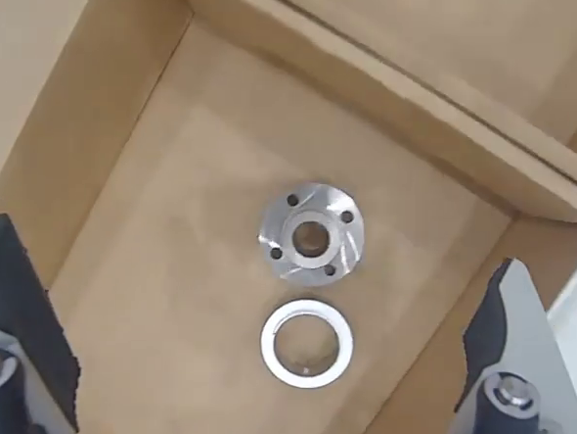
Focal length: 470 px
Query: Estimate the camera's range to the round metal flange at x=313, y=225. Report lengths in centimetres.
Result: 24.3 centimetres.
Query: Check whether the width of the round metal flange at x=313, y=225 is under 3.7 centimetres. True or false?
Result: False.
